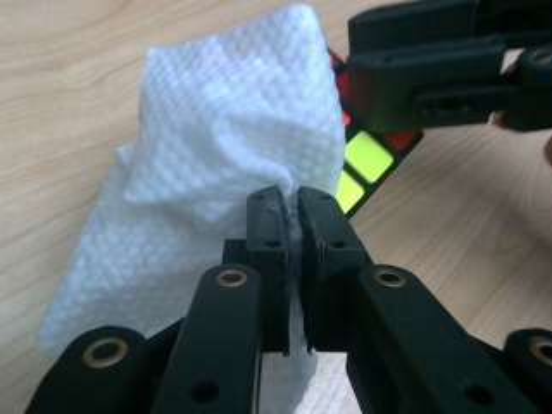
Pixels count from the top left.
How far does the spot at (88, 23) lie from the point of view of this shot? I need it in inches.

roughly 7.1 inches

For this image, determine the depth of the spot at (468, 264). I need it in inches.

roughly 7.4 inches

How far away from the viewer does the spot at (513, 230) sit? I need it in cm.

roughly 20.7 centimeters

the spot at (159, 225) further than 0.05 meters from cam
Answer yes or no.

yes

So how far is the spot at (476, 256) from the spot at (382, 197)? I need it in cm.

roughly 5.6 centimeters

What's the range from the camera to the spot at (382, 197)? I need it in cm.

roughly 18.9 centimeters

